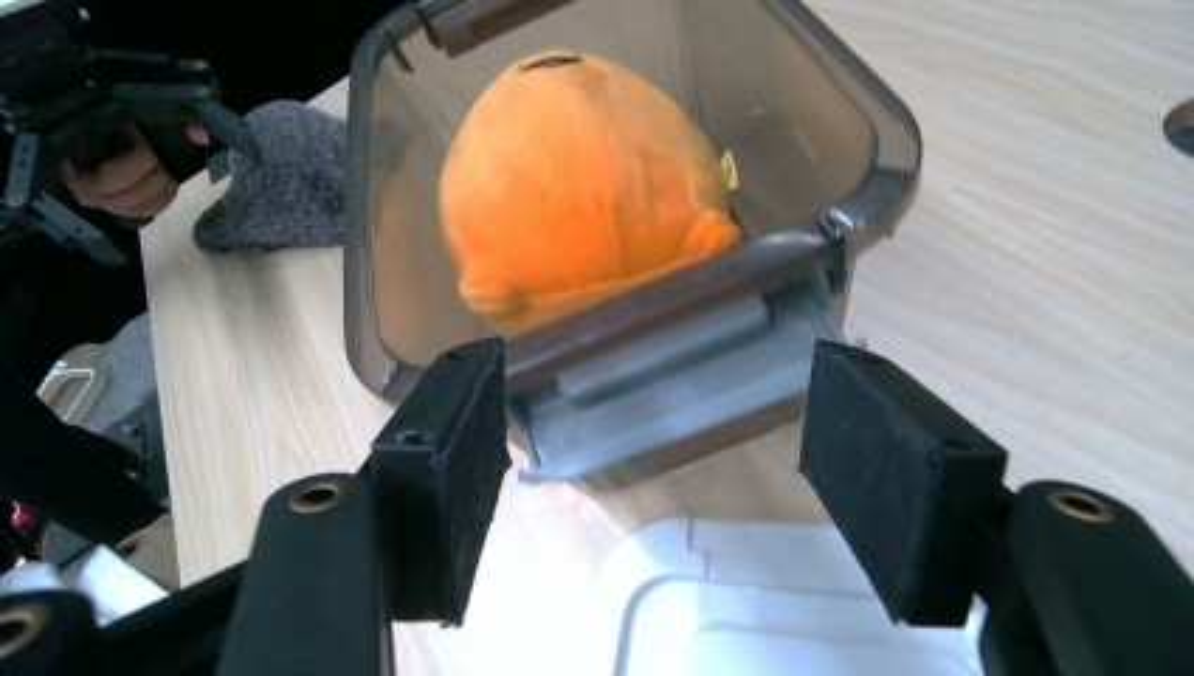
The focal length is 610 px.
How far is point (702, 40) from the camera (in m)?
0.285
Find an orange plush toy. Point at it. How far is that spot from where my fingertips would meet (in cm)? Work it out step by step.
Where the fingertips would meet: at (645, 373), depth ≈ 11.2 cm
Orange plush toy: at (581, 181), depth ≈ 22.3 cm
Ahead = object depth − fingertip depth = 22.3 − 11.2 = 11.1 cm
Right of the fingertips ≈ -1.4 cm
Down from the fingertips ≈ -6.3 cm
Straight-line distance = √(ahead² + right² + down²) = √(11.1² + (-1.4)² + (-6.3)²) = 12.8 cm
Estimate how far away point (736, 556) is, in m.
0.232
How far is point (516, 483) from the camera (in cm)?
28.0
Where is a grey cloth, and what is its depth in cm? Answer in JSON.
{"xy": [280, 207], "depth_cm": 42.3}
